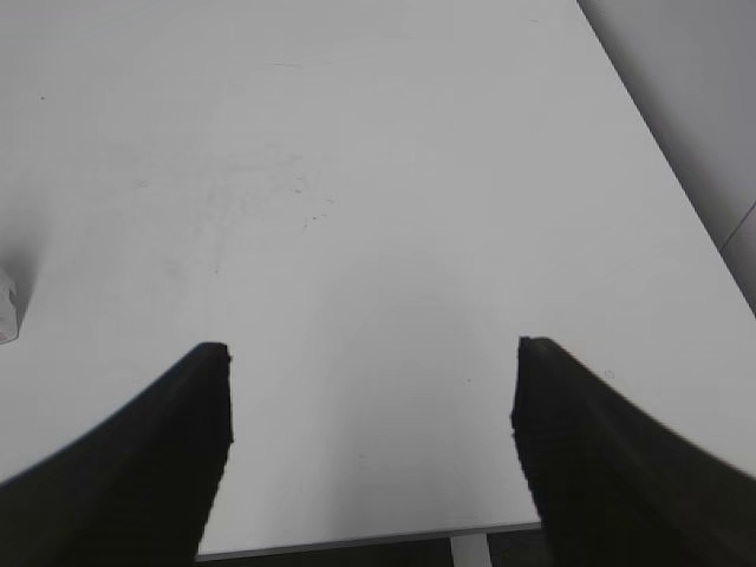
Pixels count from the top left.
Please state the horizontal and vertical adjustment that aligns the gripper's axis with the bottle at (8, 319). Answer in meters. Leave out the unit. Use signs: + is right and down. [-0.239, 0.122]
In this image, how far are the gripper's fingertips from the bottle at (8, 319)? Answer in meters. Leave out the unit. 0.363
